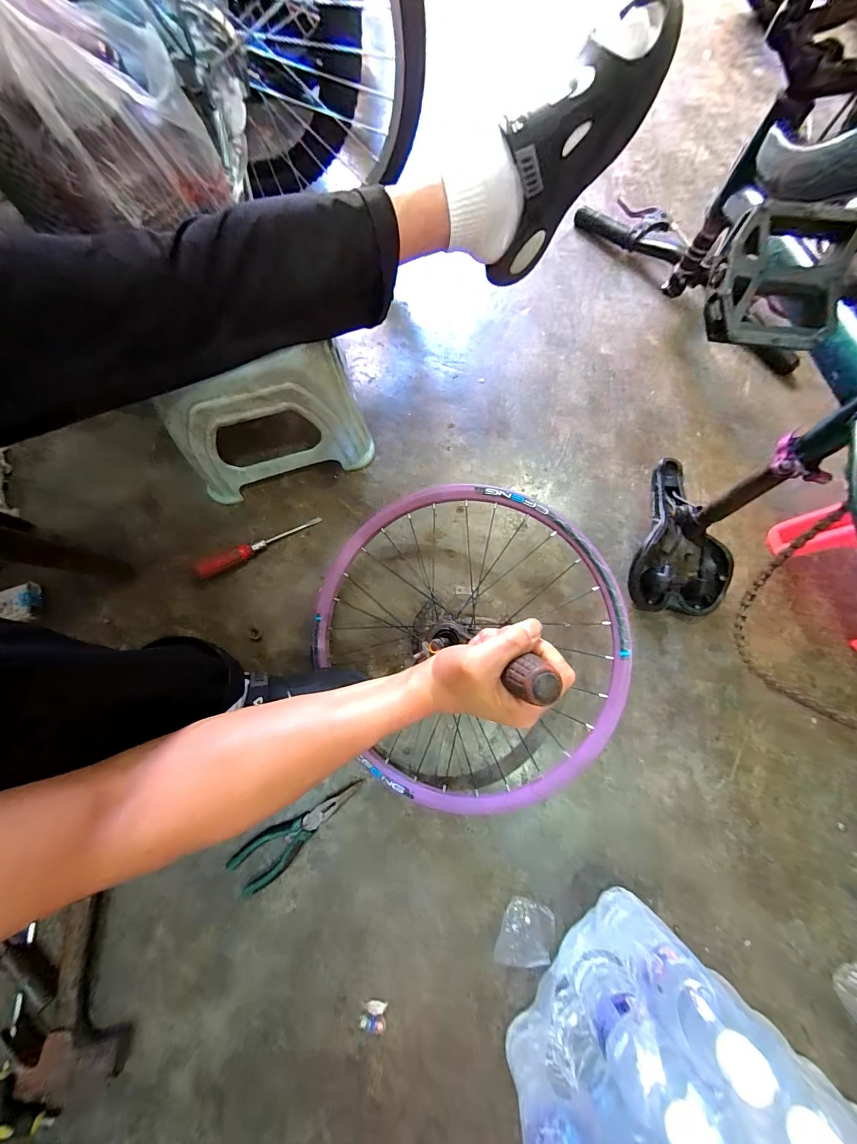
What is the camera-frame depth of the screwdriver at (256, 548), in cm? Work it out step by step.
Edge pixels: (193, 567), (320, 522)
Actual size across the view ≈ 21.6 cm
Apparent size = √((320 - 193)² + (567 - 522)²) = 135 px
Focal length ≈ 390 px
Depth = focal length × actual size / apparent size = 390 × 21.6 / 135 = 62.4 cm
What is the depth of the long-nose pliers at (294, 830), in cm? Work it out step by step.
Edge pixels: (249, 878), (362, 782)
Actual size across the view ≈ 19.9 cm
Apparent size = √((362 - 249)² + (878 - 782)²) = 148 px
Depth = focal length × actual size / apparent size = 390 × 19.9 / 148 = 52.4 cm
